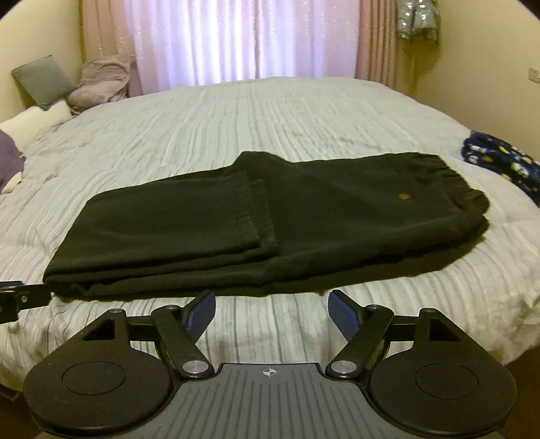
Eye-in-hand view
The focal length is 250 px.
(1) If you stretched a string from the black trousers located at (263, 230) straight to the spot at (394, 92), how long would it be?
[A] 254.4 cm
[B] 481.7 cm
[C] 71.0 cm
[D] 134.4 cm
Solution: D
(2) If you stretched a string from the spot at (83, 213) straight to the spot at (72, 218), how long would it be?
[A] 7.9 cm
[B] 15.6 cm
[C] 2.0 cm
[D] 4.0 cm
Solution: A
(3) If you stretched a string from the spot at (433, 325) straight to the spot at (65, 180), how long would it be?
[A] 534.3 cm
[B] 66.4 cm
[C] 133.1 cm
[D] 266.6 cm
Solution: B
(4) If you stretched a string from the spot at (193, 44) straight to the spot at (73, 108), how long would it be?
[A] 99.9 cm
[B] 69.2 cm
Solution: A
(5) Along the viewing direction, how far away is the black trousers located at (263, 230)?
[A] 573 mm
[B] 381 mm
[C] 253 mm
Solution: C
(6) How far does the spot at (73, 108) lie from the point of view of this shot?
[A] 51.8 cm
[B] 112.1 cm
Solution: B
